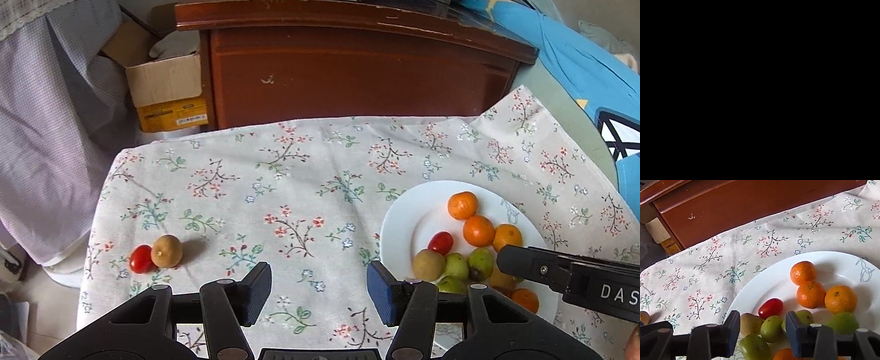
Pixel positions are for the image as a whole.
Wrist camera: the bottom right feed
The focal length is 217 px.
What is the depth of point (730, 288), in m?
0.321
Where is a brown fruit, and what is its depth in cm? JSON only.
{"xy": [748, 323], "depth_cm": 23.1}
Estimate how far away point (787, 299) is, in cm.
26.2
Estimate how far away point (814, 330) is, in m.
0.096
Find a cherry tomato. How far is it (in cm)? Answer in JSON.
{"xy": [770, 307], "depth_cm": 24.2}
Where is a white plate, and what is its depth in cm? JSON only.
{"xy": [879, 302], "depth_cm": 20.3}
